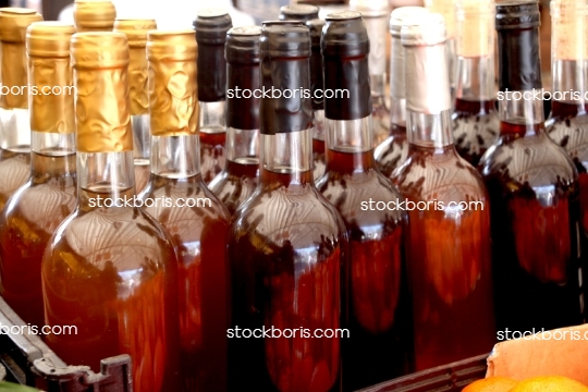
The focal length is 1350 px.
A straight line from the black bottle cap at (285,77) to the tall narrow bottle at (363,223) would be 14 cm long.
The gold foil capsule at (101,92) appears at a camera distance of 81 cm.
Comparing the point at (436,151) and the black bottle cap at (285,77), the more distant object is the point at (436,151).
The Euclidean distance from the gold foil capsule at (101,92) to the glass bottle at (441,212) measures 27 cm.
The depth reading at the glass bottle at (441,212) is 95 cm.
